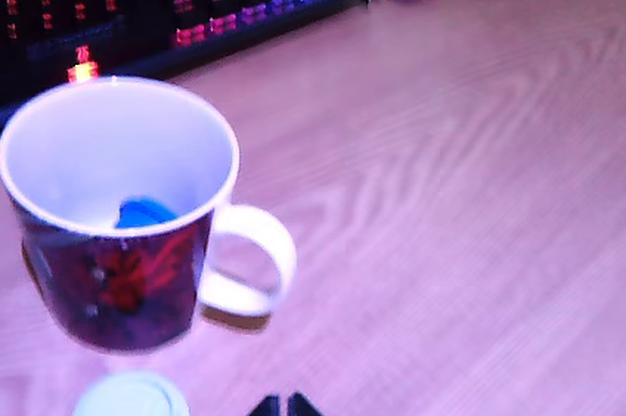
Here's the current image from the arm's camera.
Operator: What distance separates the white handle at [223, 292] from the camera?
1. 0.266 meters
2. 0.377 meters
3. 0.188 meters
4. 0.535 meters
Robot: 1.
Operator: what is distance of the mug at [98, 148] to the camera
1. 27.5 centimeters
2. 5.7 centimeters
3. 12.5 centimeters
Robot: 1.
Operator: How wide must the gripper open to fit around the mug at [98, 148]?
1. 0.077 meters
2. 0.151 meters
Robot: 1.
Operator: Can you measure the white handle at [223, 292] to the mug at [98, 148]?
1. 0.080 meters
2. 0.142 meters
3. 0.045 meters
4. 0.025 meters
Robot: 1.
